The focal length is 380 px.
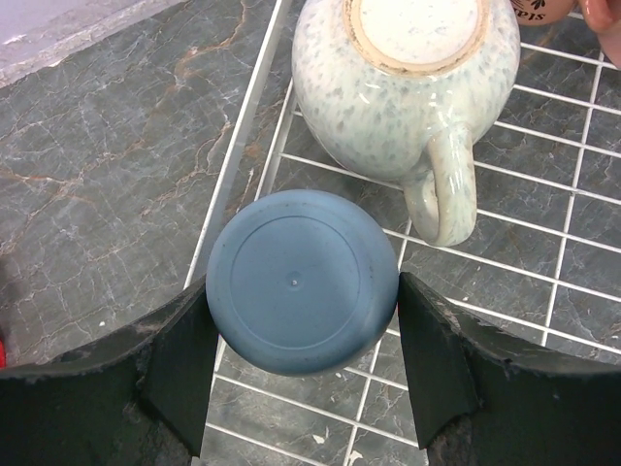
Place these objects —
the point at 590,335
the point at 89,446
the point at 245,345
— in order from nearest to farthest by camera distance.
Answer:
1. the point at 89,446
2. the point at 245,345
3. the point at 590,335

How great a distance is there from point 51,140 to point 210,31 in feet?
0.473

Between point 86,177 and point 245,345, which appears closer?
point 245,345

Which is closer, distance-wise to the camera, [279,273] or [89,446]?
[89,446]

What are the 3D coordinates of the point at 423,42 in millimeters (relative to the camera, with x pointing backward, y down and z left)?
(-132, -67, -38)

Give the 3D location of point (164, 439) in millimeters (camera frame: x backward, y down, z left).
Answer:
(-89, 49, 36)

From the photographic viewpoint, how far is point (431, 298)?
0.381 feet

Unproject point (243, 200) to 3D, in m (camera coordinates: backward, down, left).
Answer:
(-0.266, -0.022, 0.052)

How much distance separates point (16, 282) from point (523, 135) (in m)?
0.373

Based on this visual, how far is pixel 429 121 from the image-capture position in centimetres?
13.9

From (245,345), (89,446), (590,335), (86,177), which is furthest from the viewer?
(86,177)

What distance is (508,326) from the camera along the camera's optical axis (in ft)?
0.801

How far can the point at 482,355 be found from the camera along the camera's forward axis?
0.076 meters

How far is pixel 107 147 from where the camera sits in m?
0.278

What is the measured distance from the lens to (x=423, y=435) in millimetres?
116

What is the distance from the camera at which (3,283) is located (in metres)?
0.268

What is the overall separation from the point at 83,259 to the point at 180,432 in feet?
0.702

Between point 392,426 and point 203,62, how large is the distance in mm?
287

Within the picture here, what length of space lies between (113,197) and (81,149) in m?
0.045

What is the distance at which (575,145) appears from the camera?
0.255 m

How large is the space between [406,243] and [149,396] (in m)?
0.201

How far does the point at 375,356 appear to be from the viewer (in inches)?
9.63
